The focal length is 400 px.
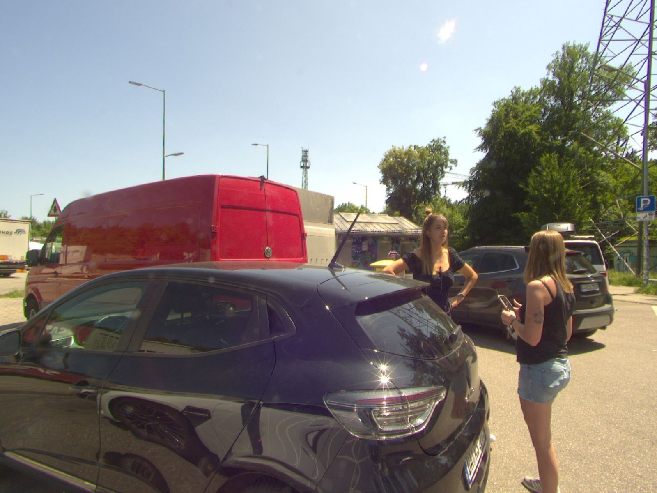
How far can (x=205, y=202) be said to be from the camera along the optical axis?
16.6 ft

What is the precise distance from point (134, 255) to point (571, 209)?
3283 cm

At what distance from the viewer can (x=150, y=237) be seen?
5.67m

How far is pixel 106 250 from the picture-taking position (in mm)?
6409

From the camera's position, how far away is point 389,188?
68.4 meters

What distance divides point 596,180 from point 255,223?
156ft

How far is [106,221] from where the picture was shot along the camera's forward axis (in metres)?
6.54

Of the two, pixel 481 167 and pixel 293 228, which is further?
pixel 481 167

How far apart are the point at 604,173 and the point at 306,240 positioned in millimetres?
55833

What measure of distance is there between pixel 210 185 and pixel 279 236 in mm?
1192

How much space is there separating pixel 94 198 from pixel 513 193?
168 ft

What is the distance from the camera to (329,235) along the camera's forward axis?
9.38m

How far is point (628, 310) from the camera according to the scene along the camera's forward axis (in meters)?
10.9

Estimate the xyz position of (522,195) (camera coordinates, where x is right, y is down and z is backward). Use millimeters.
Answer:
(25768, -6475, -53302)

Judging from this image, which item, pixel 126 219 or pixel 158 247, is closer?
pixel 158 247

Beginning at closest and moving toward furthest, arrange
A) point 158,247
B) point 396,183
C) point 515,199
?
point 158,247
point 515,199
point 396,183

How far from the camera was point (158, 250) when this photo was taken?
18.1ft

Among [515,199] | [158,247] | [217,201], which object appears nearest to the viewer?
[217,201]

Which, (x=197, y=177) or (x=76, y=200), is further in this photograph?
(x=76, y=200)

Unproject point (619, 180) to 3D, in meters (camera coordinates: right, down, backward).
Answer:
(42.50, -9.29, -58.48)

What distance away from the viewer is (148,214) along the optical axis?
5.80m

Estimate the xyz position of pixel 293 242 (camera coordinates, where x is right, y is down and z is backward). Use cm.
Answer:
(-53, -6, -601)

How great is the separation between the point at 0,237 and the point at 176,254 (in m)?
30.8
